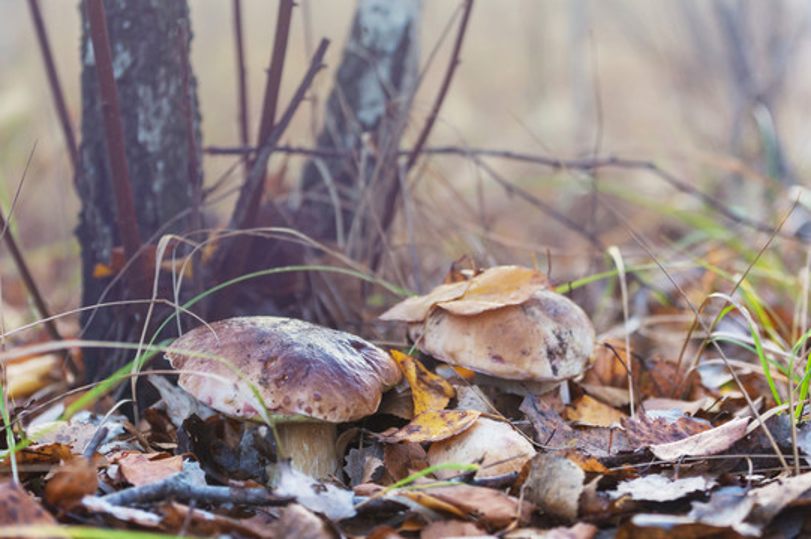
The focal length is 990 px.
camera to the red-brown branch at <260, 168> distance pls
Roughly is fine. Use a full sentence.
The estimated depth of the red-brown branch at <260, 168> from the camera is 21 in.

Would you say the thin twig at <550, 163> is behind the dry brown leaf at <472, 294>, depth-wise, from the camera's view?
Yes

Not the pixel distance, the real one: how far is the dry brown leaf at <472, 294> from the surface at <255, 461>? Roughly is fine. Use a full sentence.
Going straight from the dry brown leaf at <472, 294> to the surface at <255, 461> covers 6 in.

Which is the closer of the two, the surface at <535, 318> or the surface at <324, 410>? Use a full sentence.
Of the surface at <535, 318> and the surface at <324, 410>, the lower depth value goes to the surface at <324, 410>.

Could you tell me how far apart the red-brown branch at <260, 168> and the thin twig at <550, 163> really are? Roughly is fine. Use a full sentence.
The red-brown branch at <260, 168> and the thin twig at <550, 163> sit about 8 in from each other.

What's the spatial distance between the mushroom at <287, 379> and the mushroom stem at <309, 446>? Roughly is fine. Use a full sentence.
The direct distance between the mushroom at <287, 379> and the mushroom stem at <309, 446> works out to 2 in.

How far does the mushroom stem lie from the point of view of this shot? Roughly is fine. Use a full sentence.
In this image, the depth of the mushroom stem is roughly 19 in.

